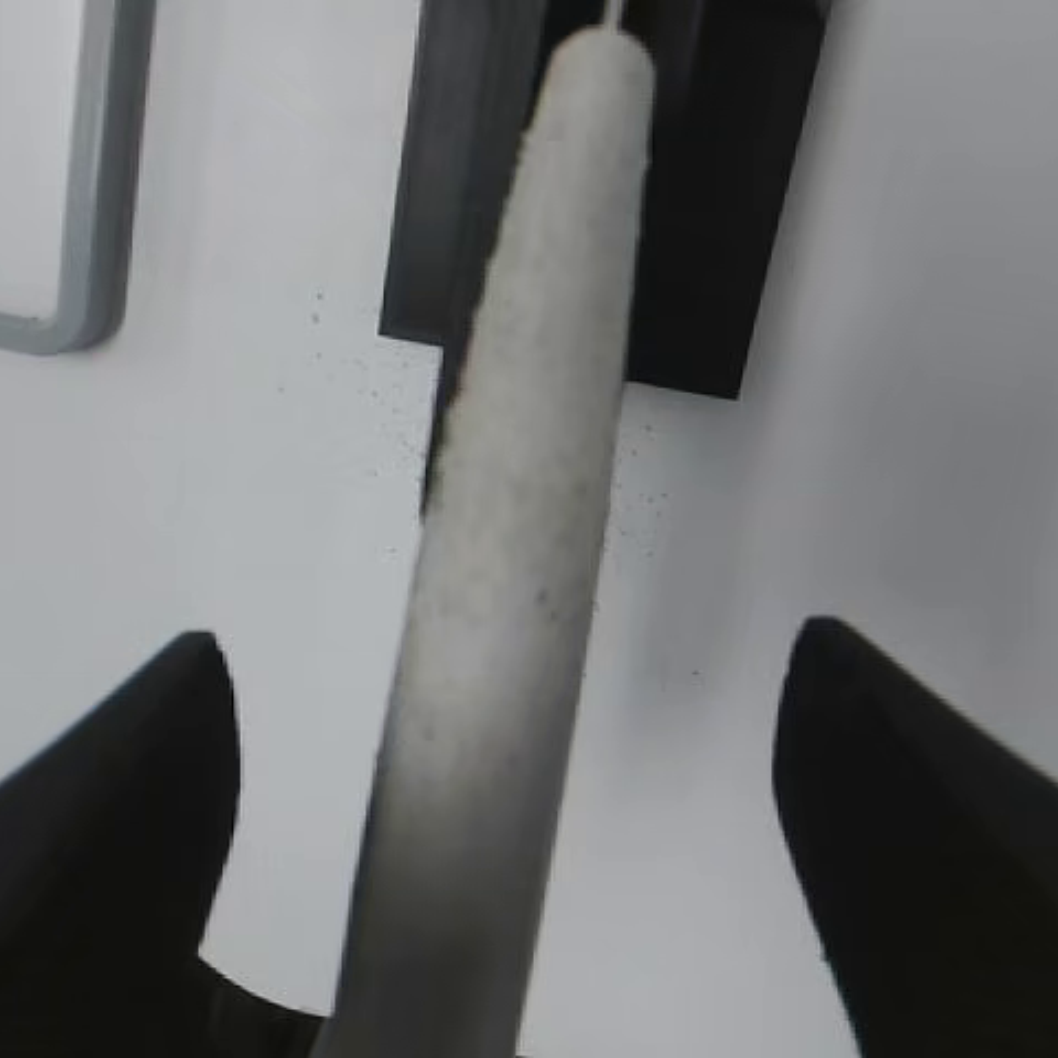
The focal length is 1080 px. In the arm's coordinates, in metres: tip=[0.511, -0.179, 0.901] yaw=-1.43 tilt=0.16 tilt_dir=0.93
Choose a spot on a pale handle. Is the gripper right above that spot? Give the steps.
Pale handle: at (516, 576)
Going straight down, the gripper lands at: (510, 715)
Gap right in the picture ~ 0.002 m
Gap up in the picture ~ 0.024 m
Picture right, in the arm's axes = (cos(yaw), sin(yaw)) = (cos(-1.43), sin(-1.43)) = (0.140, -0.990)
Picture up, in the arm's axes = (-sin(yaw), cos(yaw)) = (0.990, 0.140)
Move = gap right * picture right + gap up * picture up = 0.002 * (0.140, -0.990) + 0.024 * (0.990, 0.140) = (0.024, 0.001) m
New position = tip + move = (0.511, -0.179) + (0.024, 0.001) = (0.535, -0.178) m
Length of the move = sqrt(0.024**2 + 0.001**2) = 0.024 m
Lined up (within 0.02 m)? 0.024 >= 0.02, so no
